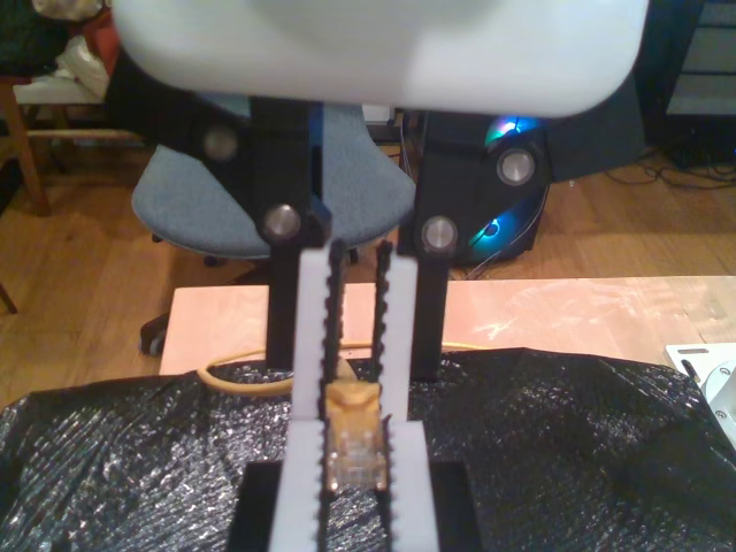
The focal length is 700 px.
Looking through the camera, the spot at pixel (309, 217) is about 0.135 m away.
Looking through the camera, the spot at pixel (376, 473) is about 0.121 m away.
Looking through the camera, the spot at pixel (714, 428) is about 0.506 m away.
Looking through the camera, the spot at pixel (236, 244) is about 1.172 m away.
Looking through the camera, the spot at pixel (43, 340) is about 1.656 m away.
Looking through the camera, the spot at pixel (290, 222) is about 0.135 m away.
